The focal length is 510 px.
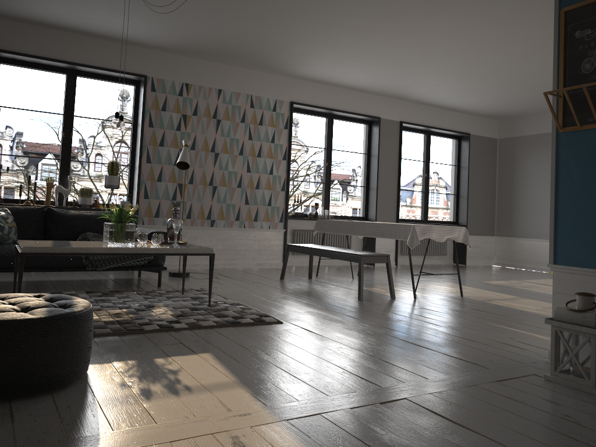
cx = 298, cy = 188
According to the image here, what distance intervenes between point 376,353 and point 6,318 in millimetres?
2031

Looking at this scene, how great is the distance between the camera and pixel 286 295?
5.28m

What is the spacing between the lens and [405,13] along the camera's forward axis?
17.8ft

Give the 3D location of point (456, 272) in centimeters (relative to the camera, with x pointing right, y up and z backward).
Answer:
(267, -142, -870)

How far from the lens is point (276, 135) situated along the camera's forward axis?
317 inches

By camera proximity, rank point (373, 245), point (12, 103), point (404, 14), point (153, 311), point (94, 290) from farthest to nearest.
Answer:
point (12, 103) → point (373, 245) → point (404, 14) → point (94, 290) → point (153, 311)

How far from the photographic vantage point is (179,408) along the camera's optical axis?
212cm

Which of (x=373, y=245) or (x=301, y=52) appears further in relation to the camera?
(x=373, y=245)

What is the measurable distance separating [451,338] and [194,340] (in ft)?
5.89

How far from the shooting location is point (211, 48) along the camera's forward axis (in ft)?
22.6

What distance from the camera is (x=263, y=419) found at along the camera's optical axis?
6.72 ft

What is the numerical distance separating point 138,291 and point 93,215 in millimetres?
1179

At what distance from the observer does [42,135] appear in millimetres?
34199

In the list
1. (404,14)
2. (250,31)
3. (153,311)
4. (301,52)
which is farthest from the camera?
(301,52)

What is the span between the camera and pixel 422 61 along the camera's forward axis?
23.1ft

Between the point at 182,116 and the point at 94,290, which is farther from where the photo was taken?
the point at 182,116

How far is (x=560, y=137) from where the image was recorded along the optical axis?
316 cm

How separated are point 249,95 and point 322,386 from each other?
591cm

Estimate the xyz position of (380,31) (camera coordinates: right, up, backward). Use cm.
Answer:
(96, 182, -598)

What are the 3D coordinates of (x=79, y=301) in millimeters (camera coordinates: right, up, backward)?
(-1072, -557, -2527)

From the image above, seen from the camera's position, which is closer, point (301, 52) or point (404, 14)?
point (404, 14)

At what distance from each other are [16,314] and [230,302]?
2483mm

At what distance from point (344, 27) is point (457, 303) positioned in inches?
129
